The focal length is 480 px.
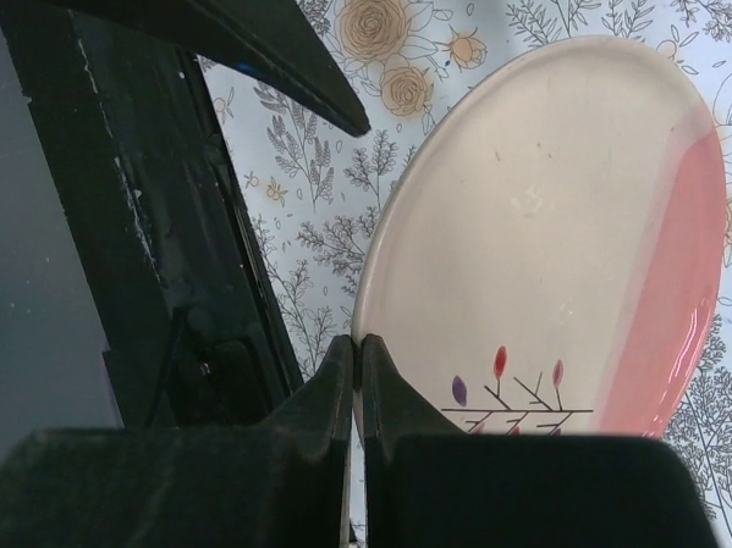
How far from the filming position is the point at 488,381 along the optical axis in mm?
181

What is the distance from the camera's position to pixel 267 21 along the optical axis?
0.430 ft

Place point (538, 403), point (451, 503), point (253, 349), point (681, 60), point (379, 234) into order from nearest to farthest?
point (451, 503)
point (379, 234)
point (538, 403)
point (681, 60)
point (253, 349)

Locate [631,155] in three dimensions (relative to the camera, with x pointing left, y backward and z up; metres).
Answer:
(-0.107, -0.193, 0.048)

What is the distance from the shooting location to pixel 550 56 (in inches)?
6.44

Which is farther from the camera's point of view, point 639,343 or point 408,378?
point 639,343

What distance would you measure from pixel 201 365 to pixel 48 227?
14.9 centimetres

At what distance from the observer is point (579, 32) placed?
0.250 meters

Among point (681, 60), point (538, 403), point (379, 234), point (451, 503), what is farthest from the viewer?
point (681, 60)

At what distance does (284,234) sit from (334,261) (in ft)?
0.118

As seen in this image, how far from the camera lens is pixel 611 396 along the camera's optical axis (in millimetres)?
213

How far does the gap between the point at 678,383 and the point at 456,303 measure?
0.143 metres

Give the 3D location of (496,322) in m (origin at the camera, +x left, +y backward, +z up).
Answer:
(-0.048, -0.177, -0.018)

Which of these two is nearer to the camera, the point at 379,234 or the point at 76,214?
the point at 379,234

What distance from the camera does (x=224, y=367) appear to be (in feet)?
1.036

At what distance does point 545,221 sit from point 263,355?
0.663 ft

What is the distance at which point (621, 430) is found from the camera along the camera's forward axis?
220 mm

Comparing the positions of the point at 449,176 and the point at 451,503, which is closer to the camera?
the point at 451,503

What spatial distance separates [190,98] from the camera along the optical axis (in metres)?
0.303

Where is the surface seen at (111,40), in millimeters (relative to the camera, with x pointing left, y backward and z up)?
(164, -309, 150)

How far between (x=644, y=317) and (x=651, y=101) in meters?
0.091

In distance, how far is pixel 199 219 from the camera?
0.310m

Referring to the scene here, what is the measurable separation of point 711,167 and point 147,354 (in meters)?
0.344
